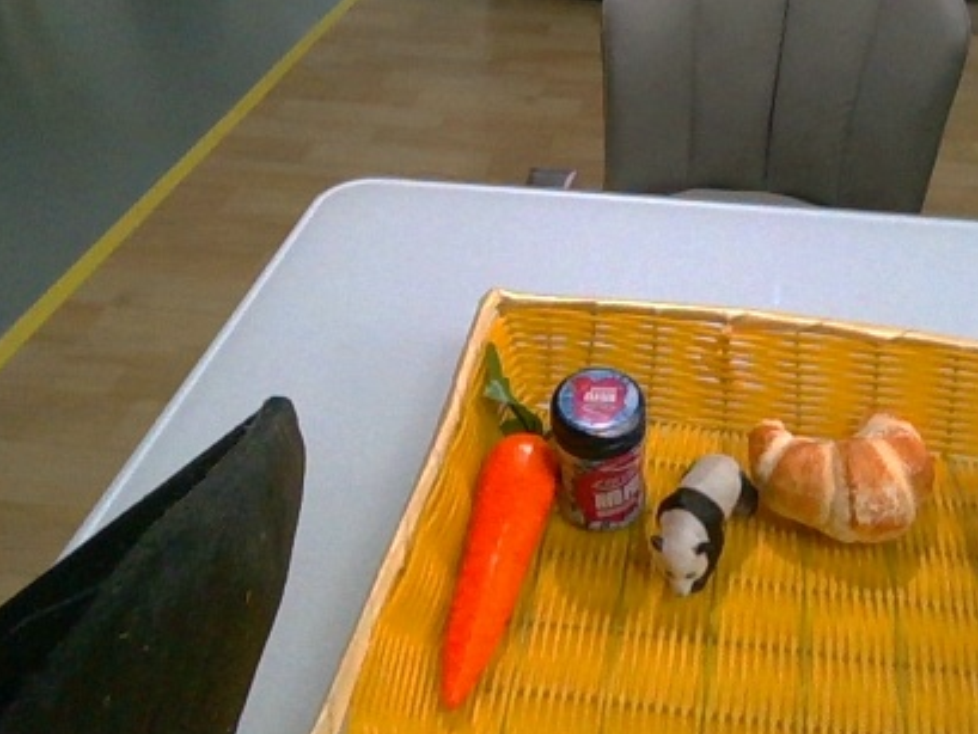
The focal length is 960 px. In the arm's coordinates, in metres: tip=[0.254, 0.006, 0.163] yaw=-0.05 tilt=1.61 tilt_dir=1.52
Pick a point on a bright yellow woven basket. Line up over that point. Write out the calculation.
Bright yellow woven basket: at (833, 668)
Going straight down, the gripper lands: below the image
Offset right in the image ≈ 0.112 m
Offset up in the image ≈ 0.211 m
Image right, in the arm's axes = (cos(yaw), sin(yaw)) = (cos(-0.05), sin(-0.05)) = (0.999, -0.050)
Image up, in the arm's axes = (-sin(yaw), cos(yaw)) = (0.050, 0.999)
Move = offset right × image right + offset up × image up = 0.112 × (0.999, -0.050) + 0.211 × (0.050, 0.999) = (0.122, 0.205) m
Goal = tip + move = (0.254, 0.006) + (0.122, 0.205) = (0.376, 0.211) m
Distance to move = √(0.122² + 0.205²) = 0.239 m
Lined up before the move (within 0.02 m)? 0.239 ≥ 0.02, so no
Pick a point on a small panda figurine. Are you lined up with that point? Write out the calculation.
Small panda figurine: at (716, 488)
Going straight down, the gripper lands: below the image
Offset right in the image ≈ 0.061 m
Offset up in the image ≈ 0.276 m
Image right, in the arm's axes = (cos(yaw), sin(yaw)) = (cos(-0.05), sin(-0.05)) = (0.999, -0.050)
Image up, in the arm's axes = (-sin(yaw), cos(yaw)) = (0.050, 0.999)
Move = offset right × image right + offset up × image up = 0.061 × (0.999, -0.050) + 0.276 × (0.050, 0.999) = (0.075, 0.273) m
Goal = tip + move = (0.254, 0.006) + (0.075, 0.273) = (0.329, 0.279) m
Distance to move = √(0.075² + 0.273²) = 0.283 m
Lined up (within 0.02 m)? 0.283 ≥ 0.02, so no
